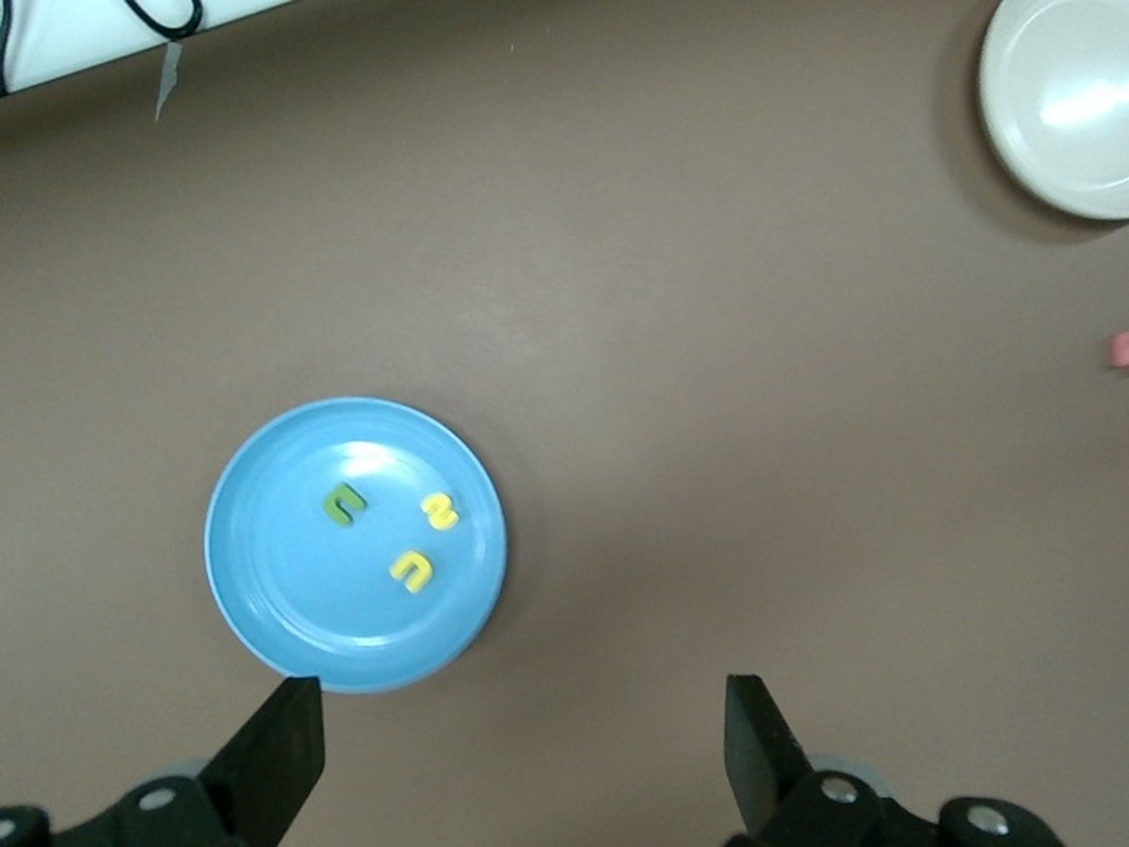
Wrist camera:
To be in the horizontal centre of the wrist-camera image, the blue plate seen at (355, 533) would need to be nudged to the right.
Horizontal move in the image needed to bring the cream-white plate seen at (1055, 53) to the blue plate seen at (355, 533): left.
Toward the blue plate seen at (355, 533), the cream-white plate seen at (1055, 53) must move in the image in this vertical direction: down.
